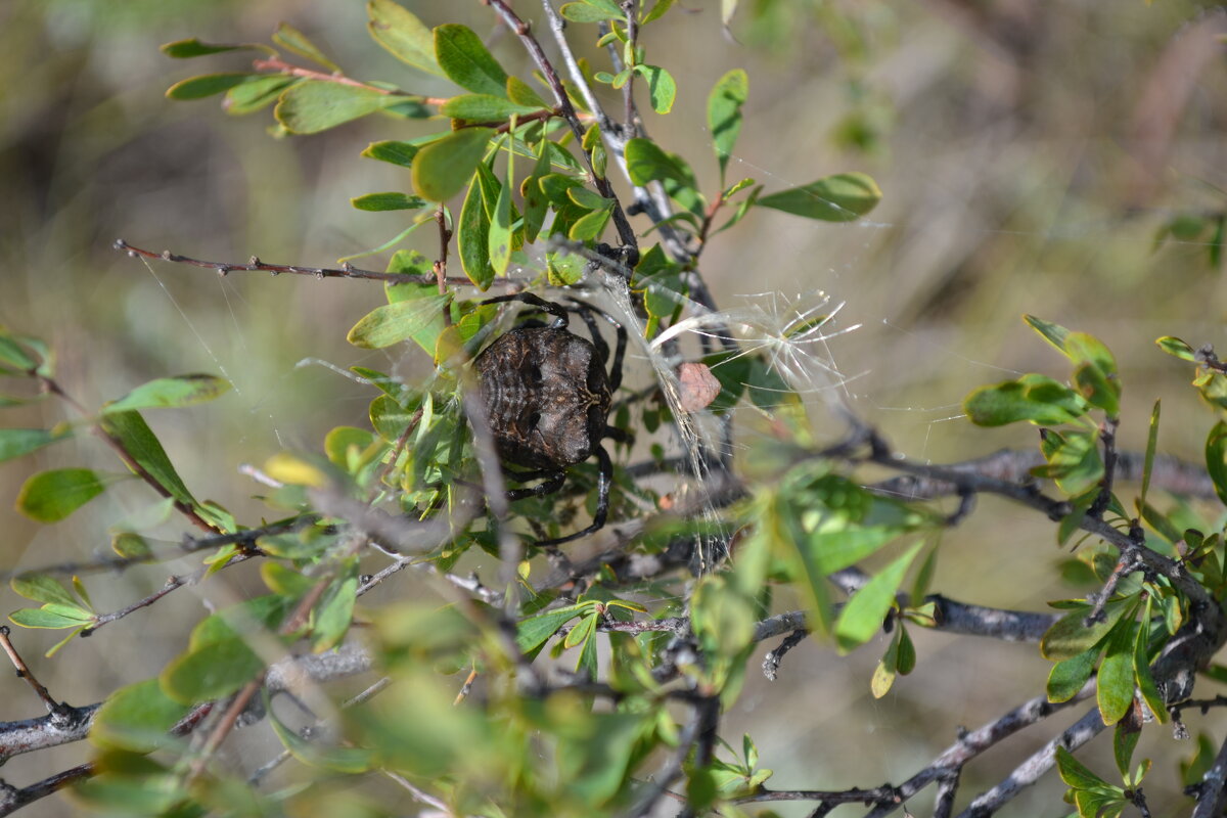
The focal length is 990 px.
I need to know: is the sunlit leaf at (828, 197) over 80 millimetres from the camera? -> Yep
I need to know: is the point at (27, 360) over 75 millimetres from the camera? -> Yep
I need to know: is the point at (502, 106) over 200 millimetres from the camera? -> Nope
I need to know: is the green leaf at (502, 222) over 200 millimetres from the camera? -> Nope
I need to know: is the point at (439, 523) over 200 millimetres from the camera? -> Nope
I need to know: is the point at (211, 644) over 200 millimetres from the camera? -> Nope
